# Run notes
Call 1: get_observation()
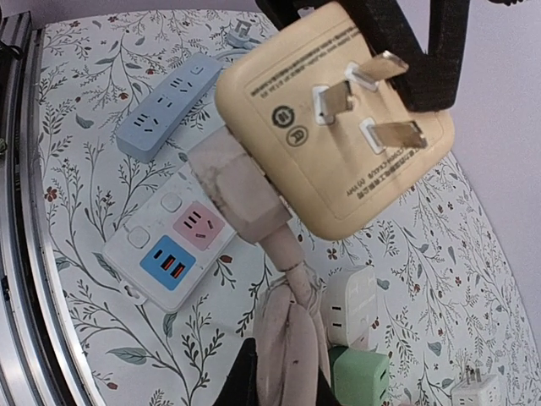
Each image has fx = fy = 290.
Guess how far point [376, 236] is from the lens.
349 mm
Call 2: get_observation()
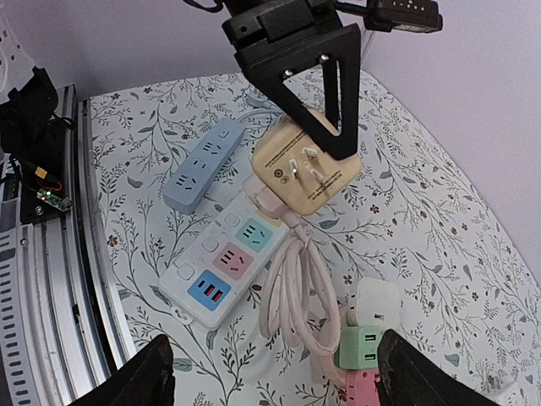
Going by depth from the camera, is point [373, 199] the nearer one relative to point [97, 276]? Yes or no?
no
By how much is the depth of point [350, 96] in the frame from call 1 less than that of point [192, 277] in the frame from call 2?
220 mm
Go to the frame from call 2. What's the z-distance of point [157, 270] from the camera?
307 mm
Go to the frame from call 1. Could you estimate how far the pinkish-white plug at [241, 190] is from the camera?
71 mm
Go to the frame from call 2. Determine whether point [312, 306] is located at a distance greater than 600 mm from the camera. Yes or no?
no
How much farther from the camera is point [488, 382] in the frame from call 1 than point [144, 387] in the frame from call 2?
184 mm
